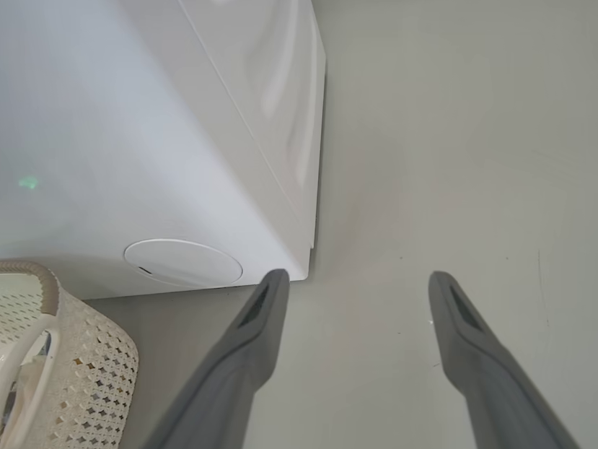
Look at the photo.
So how far away from us is the white washing machine at column 102, row 123 in this picture? Give it in cm. No need to be exact. (Use "missing" if it's out of view.)

It's about 21cm away.

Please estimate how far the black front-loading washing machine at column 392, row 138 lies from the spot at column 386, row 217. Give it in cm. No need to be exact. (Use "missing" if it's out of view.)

missing

Can you estimate how far the spot at column 291, row 362 is from the spot at column 26, row 199? Give it in cm. No need to be exact.

26cm or so.

